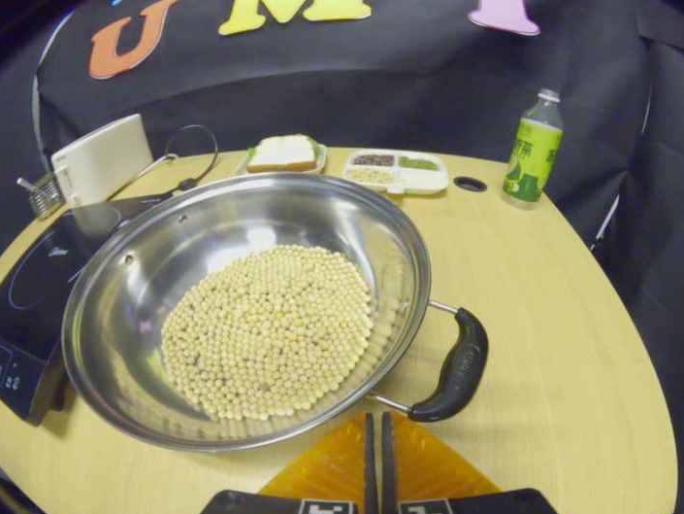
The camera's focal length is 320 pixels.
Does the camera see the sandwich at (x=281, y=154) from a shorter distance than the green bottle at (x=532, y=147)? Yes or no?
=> no
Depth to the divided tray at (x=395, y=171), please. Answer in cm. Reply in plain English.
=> About 47.8 cm.
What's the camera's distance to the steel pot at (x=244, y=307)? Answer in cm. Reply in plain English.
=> Its depth is about 23.5 cm.
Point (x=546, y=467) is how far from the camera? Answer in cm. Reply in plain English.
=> 12.9 cm or so.
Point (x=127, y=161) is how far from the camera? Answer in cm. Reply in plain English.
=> Somewhere near 54.3 cm.
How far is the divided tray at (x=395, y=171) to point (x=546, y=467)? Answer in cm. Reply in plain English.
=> Just about 47.1 cm.
